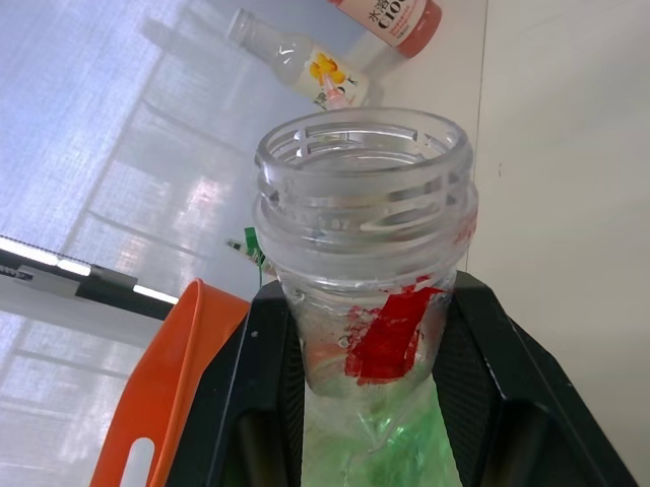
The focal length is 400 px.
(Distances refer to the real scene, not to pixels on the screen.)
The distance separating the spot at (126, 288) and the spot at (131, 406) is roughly 25.8 cm.
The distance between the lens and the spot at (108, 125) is 70.8 cm.
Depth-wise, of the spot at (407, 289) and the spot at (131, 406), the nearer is the spot at (407, 289).
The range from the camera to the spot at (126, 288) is 62.8 cm.
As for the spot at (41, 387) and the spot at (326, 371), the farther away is the spot at (41, 387).
